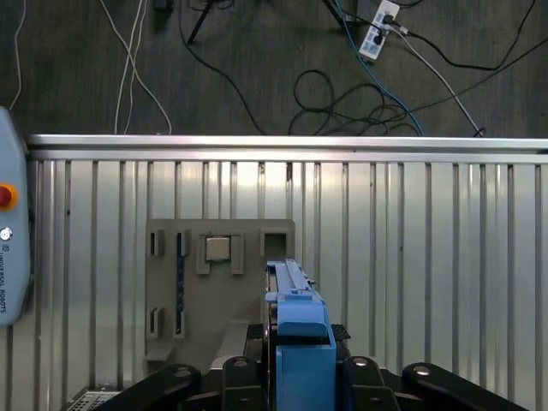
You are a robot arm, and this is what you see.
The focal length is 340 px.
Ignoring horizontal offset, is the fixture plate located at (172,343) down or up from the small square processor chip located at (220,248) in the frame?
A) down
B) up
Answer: A
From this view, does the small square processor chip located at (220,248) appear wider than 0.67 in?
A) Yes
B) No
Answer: A
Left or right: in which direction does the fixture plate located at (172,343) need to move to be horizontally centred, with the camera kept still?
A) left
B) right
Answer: B
